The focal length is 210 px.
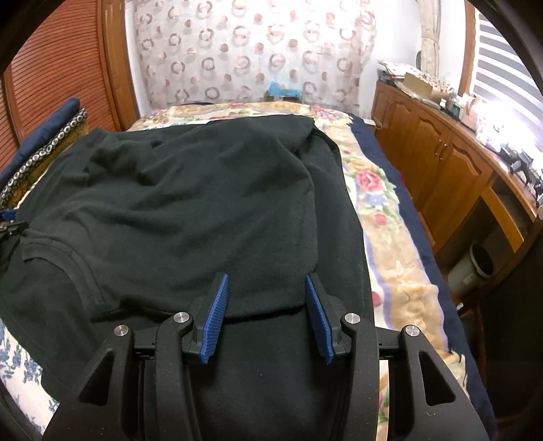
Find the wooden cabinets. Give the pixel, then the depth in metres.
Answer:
(441, 163), 0.831 metres

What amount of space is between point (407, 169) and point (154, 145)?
5.159 ft

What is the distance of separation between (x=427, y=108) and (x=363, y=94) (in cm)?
89.6

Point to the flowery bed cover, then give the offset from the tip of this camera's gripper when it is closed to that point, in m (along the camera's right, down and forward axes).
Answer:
(384, 217), offset (0.340, -0.057, 0.411)

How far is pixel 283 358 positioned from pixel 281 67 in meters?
2.070

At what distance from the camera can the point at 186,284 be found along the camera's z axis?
0.120 metres

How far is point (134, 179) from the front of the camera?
0.600ft

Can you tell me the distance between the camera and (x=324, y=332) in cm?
7.0

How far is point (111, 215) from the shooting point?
0.494 ft

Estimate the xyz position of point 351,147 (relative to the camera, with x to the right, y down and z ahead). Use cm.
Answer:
(38.1, -34.8, 84.1)

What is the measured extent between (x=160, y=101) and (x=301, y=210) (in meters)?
2.378

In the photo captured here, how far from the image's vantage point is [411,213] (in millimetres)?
561

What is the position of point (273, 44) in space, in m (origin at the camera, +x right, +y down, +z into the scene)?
(0.057, -1.601, 1.349)

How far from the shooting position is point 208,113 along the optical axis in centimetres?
112.6

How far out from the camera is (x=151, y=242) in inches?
5.50

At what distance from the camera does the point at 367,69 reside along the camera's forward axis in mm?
1399

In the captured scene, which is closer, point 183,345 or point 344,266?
point 183,345

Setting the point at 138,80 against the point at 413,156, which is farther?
the point at 138,80

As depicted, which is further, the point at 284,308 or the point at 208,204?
the point at 208,204
